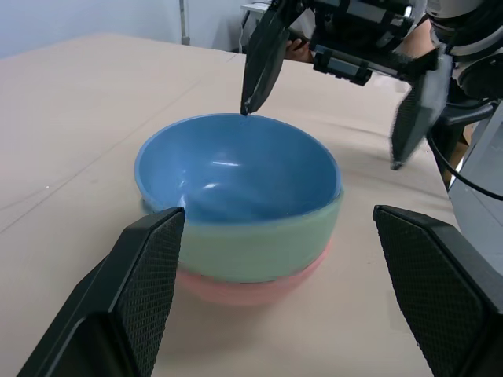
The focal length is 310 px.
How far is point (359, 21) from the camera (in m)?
0.167
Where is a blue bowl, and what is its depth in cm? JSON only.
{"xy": [240, 206], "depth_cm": 26.7}
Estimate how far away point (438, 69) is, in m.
0.159
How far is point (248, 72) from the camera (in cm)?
16.1
